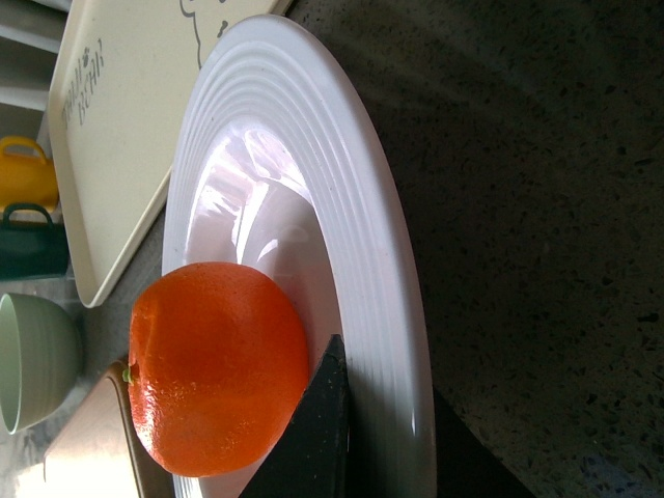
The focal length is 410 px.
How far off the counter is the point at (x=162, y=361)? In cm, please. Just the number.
6.3
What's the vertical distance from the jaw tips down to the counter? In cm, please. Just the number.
4.1
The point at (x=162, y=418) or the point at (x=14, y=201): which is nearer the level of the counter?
point at (x=14, y=201)
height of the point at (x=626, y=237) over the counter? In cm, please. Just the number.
0.0
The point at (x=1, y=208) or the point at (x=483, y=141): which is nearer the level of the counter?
point at (x=483, y=141)
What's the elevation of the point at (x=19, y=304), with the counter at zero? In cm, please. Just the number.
2.7
